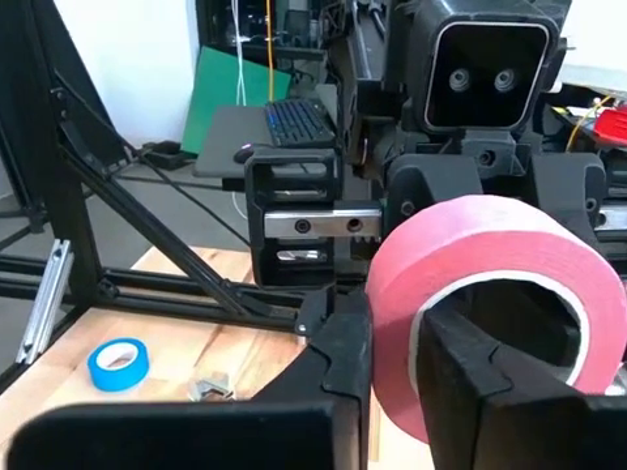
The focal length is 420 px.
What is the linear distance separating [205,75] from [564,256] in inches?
144.42

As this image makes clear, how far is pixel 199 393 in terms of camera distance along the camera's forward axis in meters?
0.492

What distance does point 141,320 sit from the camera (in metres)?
0.611

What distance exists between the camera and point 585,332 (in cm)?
9.3

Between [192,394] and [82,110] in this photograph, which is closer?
[192,394]

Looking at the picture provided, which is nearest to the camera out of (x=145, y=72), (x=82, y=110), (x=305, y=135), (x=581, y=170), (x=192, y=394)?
(x=581, y=170)

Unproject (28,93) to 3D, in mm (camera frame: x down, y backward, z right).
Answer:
(-149, -471, -298)

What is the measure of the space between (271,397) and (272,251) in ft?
0.390

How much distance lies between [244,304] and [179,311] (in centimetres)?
9.5

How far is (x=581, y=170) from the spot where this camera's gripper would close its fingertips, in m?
0.098

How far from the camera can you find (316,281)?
0.181m

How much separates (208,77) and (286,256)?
3.565 m

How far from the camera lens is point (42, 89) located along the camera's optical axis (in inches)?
18.62

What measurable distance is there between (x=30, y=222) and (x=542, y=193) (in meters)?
3.190

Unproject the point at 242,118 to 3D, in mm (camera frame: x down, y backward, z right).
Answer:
(-379, -1396, -226)

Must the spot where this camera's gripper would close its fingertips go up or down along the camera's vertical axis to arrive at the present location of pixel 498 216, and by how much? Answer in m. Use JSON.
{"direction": "up", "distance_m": 0.022}

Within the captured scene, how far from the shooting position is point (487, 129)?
175mm

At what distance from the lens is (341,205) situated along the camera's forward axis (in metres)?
0.171

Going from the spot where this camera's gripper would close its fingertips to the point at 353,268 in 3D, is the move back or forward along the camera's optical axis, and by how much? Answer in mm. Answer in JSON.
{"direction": "forward", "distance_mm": 75}

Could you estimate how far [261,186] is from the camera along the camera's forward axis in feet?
0.547

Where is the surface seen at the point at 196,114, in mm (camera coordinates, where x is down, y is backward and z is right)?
(-973, -3496, -929)

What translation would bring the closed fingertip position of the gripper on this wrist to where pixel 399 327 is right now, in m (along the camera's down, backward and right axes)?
(0.003, 0.013, -0.002)

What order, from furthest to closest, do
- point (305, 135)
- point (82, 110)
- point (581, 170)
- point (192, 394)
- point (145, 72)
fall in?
point (145, 72)
point (305, 135)
point (82, 110)
point (192, 394)
point (581, 170)

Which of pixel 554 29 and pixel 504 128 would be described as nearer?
pixel 554 29

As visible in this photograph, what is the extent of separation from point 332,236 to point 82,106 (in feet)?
1.592

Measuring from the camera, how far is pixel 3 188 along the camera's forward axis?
9.339 ft

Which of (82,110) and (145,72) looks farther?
(145,72)
